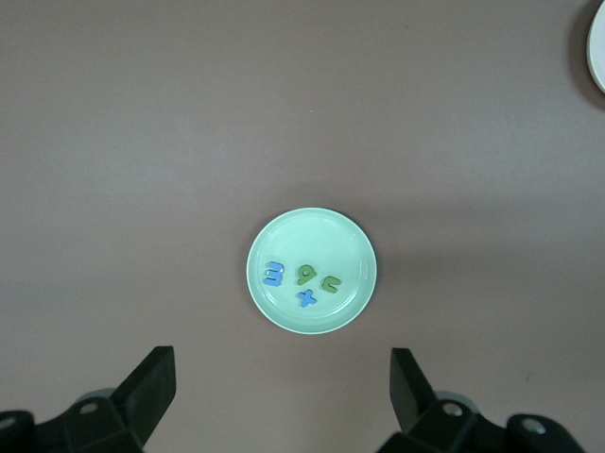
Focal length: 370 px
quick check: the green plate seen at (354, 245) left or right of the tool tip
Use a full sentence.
To bring the tool in line with the green plate seen at (354, 245), nudge it right.
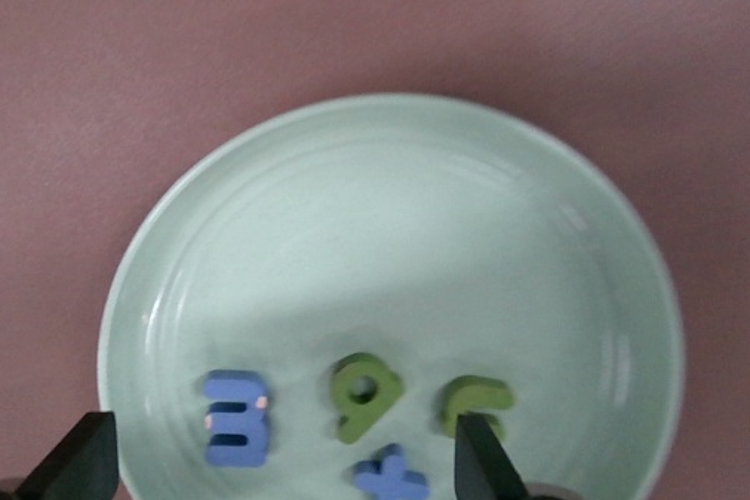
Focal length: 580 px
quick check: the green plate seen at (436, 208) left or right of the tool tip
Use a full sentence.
To bring the tool in line with the green plate seen at (436, 208), nudge it right.
